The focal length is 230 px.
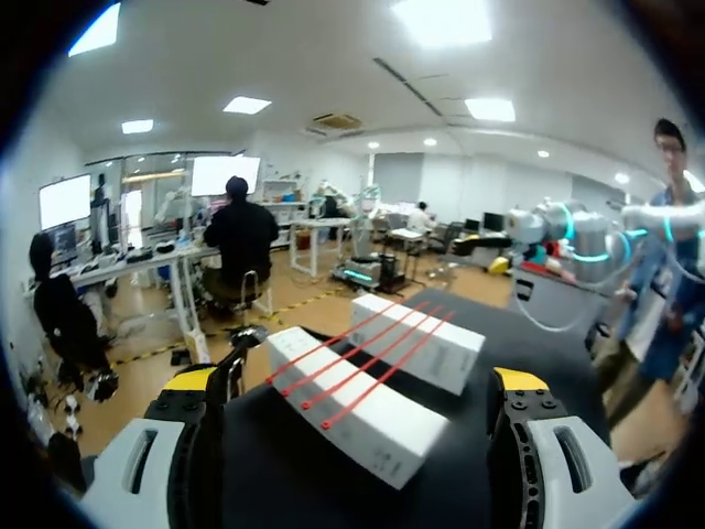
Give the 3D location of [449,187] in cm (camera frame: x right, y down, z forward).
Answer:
(221.3, -202.6, 504.0)

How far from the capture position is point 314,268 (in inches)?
128.26

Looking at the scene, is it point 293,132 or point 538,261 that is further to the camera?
point 293,132

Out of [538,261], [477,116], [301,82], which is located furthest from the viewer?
[477,116]

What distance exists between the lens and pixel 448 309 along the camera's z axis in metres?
0.742

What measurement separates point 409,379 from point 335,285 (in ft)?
8.683

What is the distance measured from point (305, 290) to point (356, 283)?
0.654m

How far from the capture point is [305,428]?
0.952 ft

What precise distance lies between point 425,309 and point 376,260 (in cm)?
233.1

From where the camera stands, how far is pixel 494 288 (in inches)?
130.67

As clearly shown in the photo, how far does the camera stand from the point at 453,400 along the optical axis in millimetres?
359

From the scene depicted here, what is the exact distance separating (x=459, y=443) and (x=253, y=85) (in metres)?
3.556

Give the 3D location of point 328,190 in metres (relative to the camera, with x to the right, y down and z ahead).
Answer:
(-0.374, -1.065, 2.881)

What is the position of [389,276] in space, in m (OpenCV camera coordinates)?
(0.416, 0.050, 3.051)

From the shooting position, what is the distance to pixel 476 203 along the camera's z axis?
4.530m

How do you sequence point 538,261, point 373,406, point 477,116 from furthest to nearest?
point 477,116 → point 538,261 → point 373,406

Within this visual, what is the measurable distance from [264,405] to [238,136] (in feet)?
18.099

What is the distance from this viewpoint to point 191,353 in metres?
1.232

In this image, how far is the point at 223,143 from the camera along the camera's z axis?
4.380 m

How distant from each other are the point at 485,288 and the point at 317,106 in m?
3.916

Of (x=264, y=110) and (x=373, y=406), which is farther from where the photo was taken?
(x=264, y=110)

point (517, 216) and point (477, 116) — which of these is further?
point (477, 116)

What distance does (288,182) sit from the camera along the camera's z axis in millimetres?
4594
